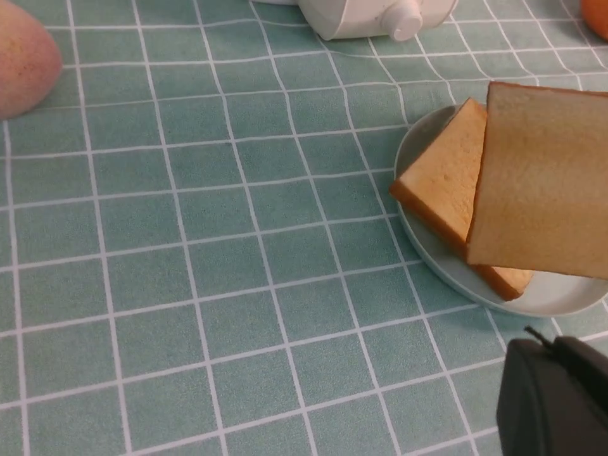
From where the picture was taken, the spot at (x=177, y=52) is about 0.44 m away.
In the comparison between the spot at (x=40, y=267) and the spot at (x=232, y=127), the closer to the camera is the spot at (x=40, y=267).
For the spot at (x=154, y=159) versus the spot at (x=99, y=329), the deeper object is the spot at (x=154, y=159).
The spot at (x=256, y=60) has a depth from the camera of 0.46 m.
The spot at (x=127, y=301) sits 0.34 m from the camera.
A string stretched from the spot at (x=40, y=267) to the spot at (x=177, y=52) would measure 0.20 m.
